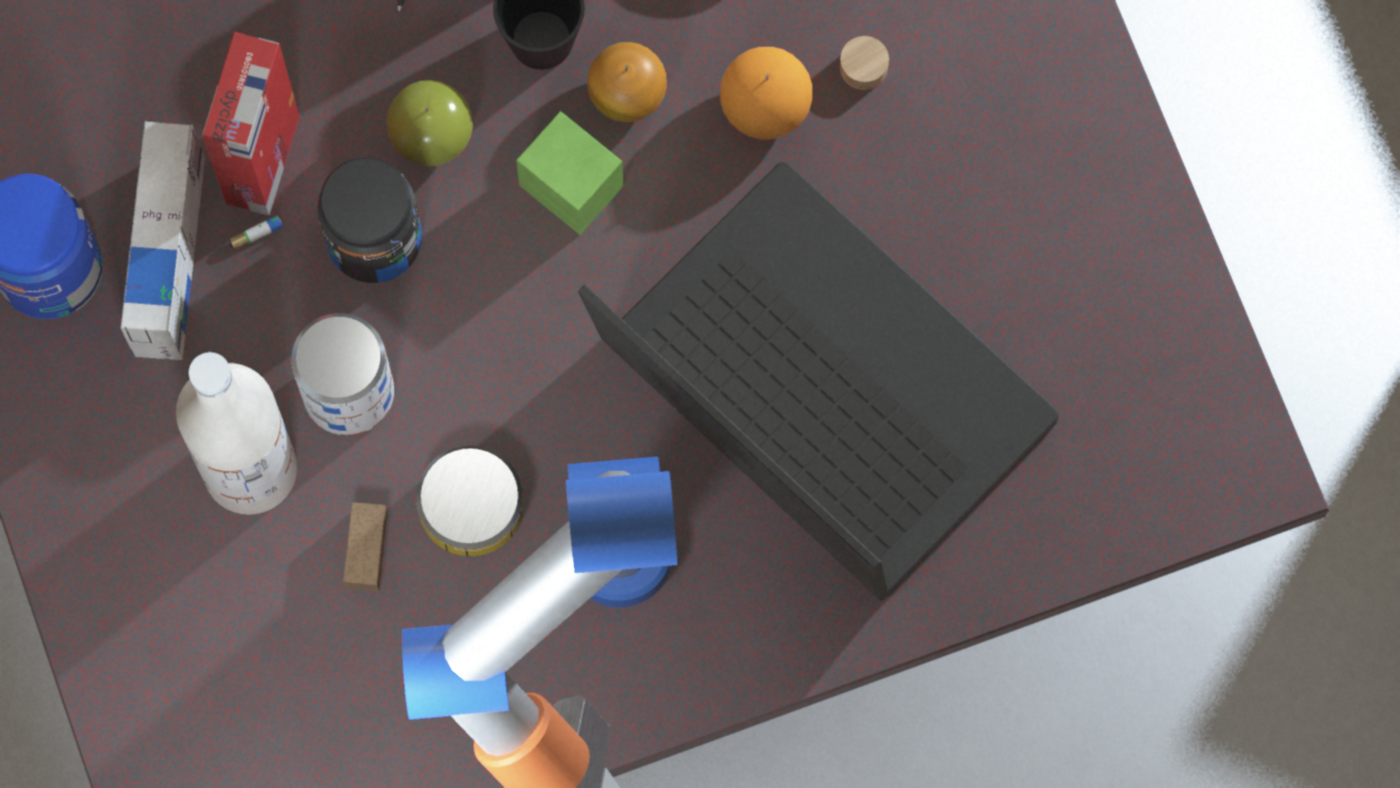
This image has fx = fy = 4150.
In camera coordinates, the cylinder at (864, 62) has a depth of 3.4 m.
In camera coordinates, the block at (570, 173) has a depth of 3.3 m.
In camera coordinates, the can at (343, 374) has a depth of 3.3 m.
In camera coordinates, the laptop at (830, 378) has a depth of 3.4 m.
